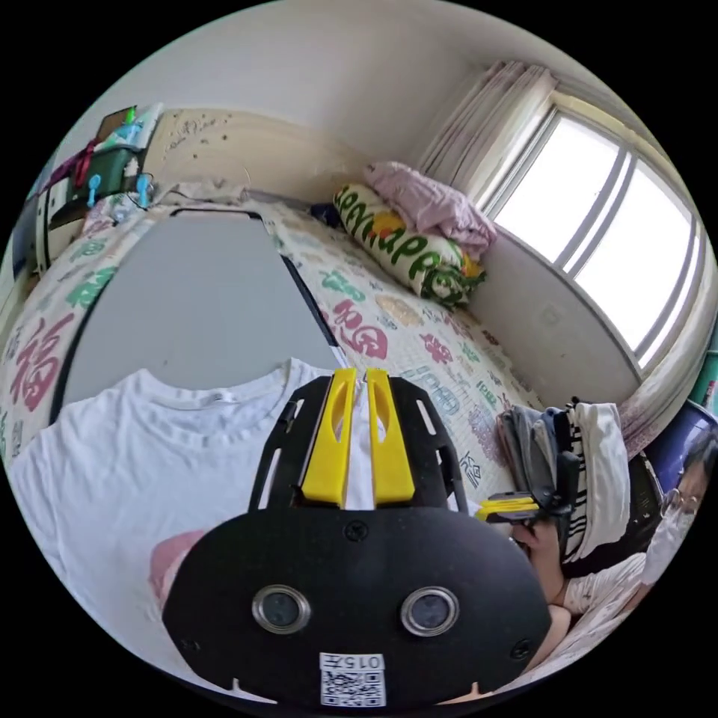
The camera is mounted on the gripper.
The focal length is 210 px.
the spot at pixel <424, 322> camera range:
78 cm.
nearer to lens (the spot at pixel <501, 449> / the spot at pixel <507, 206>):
The spot at pixel <501, 449>.
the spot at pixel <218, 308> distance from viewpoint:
33 cm.
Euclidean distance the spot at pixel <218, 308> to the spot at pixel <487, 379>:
87 cm.
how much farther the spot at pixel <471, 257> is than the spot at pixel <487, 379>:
30 cm.
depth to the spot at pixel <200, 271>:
38 cm.
